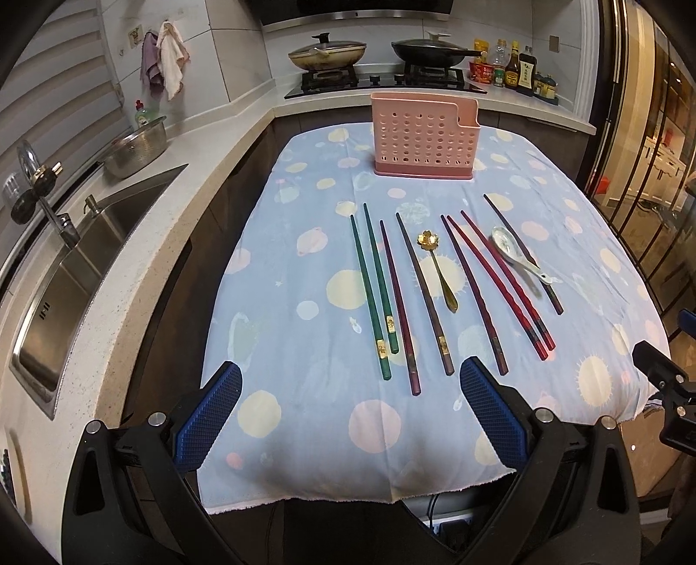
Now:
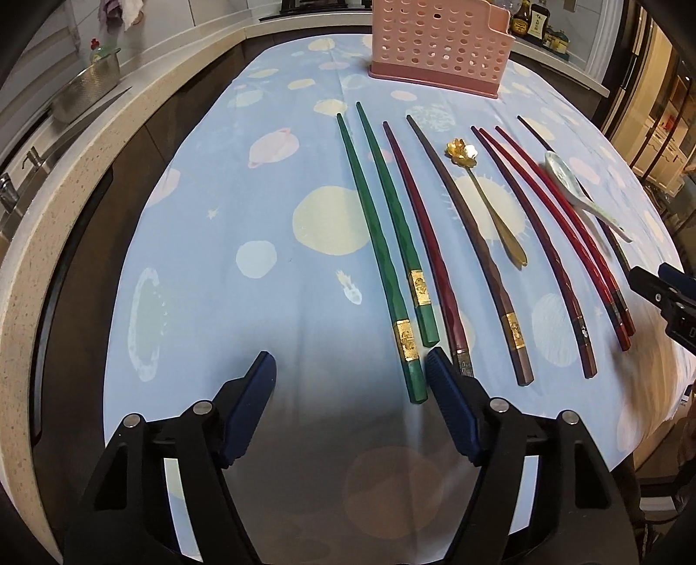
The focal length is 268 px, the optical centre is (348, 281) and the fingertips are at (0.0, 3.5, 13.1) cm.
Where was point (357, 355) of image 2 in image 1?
[358, 356]
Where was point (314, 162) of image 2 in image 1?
[337, 253]
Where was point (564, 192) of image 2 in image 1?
[504, 256]
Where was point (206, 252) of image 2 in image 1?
[277, 306]
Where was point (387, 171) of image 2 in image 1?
[378, 258]
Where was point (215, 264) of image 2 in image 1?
[284, 312]
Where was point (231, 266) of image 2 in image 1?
[294, 313]
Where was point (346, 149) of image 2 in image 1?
[355, 244]
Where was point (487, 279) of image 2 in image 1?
[431, 318]
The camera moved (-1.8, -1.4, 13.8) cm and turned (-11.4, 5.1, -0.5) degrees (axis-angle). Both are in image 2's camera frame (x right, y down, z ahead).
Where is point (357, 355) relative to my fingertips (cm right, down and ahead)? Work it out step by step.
In image 1: (358, 356)
Lens distortion: small
Corrected for the turn = (358, 356) rotated by (11.4, -5.1, 0.5) degrees = (334, 301)
Shift in y = 301 - 355 = -54 px
Pixels from centre = 301 - 281 = 20 px
Depth = (focal length · move down - pixels from centre · move ahead) / shift = (268 · (-1.4) - 20 · 13.8) / (-54) = (-375.2 - 276) / (-54) = -651.2 / (-54) = 12.1 cm
Right of the camera = (x - centre x) · depth / focal length = (357 - 348) · 12.1 / 268 = 0.4 cm
Down from the camera = (y - centre y) · depth / focal length = (355 - 281) · 12.1 / 268 = 3.3 cm
From the fingertips = (right, down, depth) - fingertips = (0.4, 3.3, 12.1) - (0.0, 3.5, 13.1) = (0.4, -0.2, -1.0) cm
If I closed now, would that point be between the fingertips? yes
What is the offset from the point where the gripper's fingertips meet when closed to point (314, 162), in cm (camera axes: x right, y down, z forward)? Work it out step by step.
In image 1: (337, 253)
Lens distortion: too large to triangulate
Estimated depth ≈ 18.3 cm
Right of the camera ≈ -2.6 cm
Down from the camera ≈ -8.8 cm
From the fingertips = (right, down, depth) - fingertips = (-2.6, -8.8, 18.3) - (0.0, 3.5, 13.1) = (-2.6, -12.3, 5.2) cm
If I closed now, would that point be between the fingertips? no
